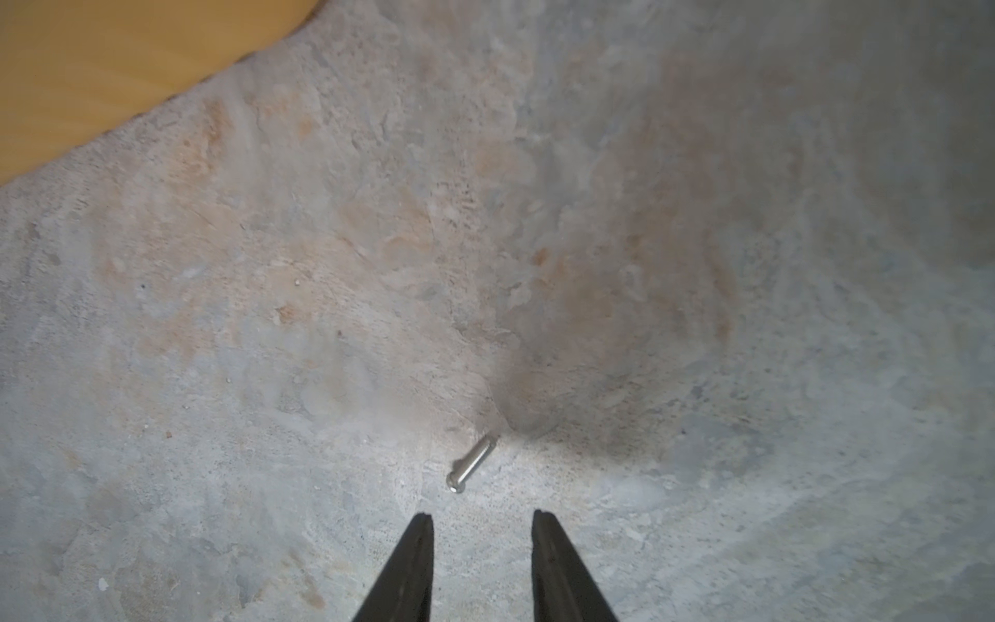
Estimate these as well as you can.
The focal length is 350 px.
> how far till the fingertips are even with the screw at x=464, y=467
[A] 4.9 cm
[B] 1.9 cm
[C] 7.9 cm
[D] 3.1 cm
D
